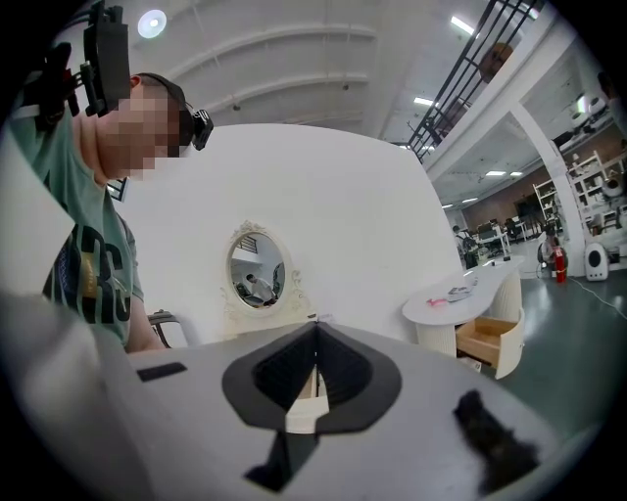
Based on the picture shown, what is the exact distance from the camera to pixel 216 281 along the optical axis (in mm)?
1012

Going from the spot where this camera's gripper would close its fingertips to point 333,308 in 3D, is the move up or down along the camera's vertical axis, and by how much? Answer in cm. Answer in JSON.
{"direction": "down", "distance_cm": 35.2}

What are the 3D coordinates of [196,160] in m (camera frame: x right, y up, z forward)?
(-1.319, 0.991, 1.206)

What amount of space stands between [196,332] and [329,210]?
1.494m

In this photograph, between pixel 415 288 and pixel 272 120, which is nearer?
pixel 415 288

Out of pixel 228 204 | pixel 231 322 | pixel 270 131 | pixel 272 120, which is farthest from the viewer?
pixel 272 120

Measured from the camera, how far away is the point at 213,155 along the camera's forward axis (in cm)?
121.2

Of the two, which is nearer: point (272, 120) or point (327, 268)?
point (327, 268)

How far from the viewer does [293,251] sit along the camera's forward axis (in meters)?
1.050

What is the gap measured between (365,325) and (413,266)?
1.940 ft

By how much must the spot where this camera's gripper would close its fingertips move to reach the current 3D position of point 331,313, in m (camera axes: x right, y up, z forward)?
(0.112, -0.386, 0.878)

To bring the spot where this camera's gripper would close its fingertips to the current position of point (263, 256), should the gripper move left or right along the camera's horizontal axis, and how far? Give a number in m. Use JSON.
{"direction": "left", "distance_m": 0.395}

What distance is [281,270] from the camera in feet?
3.453

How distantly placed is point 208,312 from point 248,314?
367 mm

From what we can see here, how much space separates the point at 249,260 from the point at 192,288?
57.6 cm

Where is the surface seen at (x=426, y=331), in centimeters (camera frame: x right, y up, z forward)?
(58.8, -43.0, 62.4)

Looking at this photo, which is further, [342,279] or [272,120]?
[272,120]

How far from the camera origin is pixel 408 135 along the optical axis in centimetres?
364.6

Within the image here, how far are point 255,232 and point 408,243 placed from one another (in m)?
1.196

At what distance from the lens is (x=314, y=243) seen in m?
1.062

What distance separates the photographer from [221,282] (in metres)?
1.012

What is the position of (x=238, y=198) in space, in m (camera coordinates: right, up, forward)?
(-0.654, 0.444, 1.117)

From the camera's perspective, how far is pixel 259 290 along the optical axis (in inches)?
40.97

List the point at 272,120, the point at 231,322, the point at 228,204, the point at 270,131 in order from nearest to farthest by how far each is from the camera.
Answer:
1. the point at 231,322
2. the point at 228,204
3. the point at 270,131
4. the point at 272,120

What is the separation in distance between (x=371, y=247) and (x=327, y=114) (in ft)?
19.326

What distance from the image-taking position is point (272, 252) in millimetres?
1073

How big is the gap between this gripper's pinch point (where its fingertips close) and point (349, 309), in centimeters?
98.4
